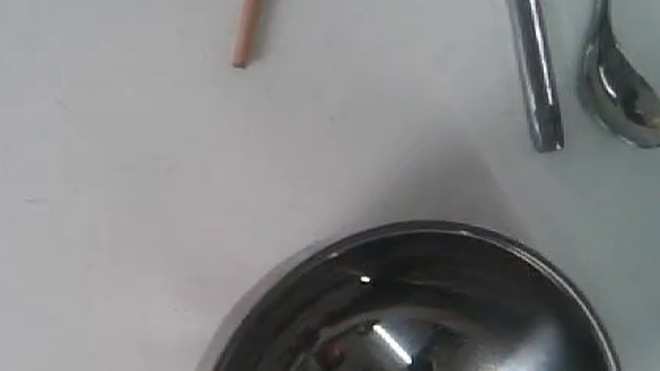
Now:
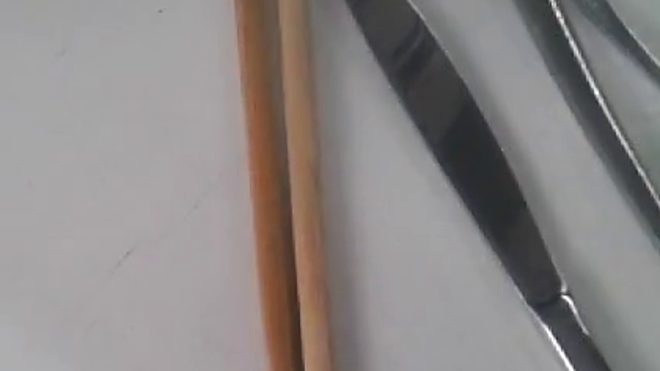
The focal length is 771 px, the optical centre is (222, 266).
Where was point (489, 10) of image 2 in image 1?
out of view
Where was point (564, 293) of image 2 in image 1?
out of view
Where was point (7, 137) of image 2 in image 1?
out of view
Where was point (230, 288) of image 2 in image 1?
out of view
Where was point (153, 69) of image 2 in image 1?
out of view
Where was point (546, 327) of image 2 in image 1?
out of view
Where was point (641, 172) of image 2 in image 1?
out of view
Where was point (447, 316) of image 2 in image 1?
out of view
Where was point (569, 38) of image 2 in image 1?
out of view
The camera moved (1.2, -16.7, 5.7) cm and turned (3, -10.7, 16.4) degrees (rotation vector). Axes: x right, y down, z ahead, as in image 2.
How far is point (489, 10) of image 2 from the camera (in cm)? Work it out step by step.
In image 1: out of view, so can't triangulate
Estimated depth ≈ 20.3 cm
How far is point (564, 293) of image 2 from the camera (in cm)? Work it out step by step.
In image 1: out of view, so can't triangulate
Estimated depth ≈ 19.3 cm
